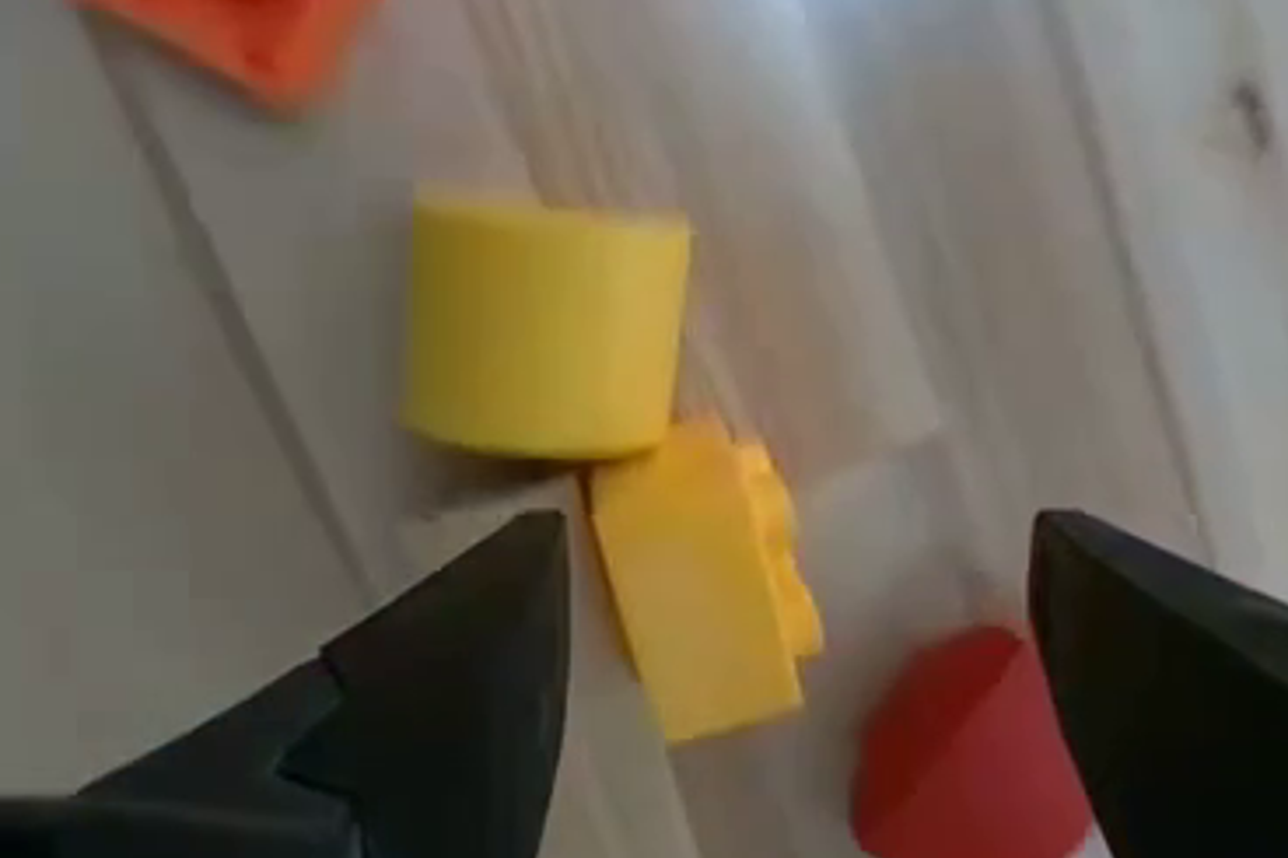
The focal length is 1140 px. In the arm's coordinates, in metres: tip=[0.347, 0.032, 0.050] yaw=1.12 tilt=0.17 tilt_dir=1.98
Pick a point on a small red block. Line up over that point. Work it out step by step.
Small red block: pixel (967, 817)
Going straight down, the gripper lands at: (770, 454)
Gap right in the picture ≈ 0.029 m
Gap up in the picture ≈ -0.055 m
Picture right, in the arm's axes = (cos(yaw), sin(yaw)) = (cos(1.12), sin(1.12)) = (0.436, 0.900)
Picture up, in the arm's axes = (-sin(yaw), cos(yaw)) = (-0.900, 0.436)
Move = gap right * picture right + gap up * picture up = 0.029 * (0.436, 0.900) + (-0.055) * (-0.900, 0.436) = (0.062, 0.002) m
New position = tip + move = (0.347, 0.032) + (0.062, 0.002) = (0.409, 0.034) m
Distance to move = sqrt(0.062^2 + 0.002^2) = 0.062 m
Lined up to begin with (within 0.02 m)? 0.062 >= 0.02, so no
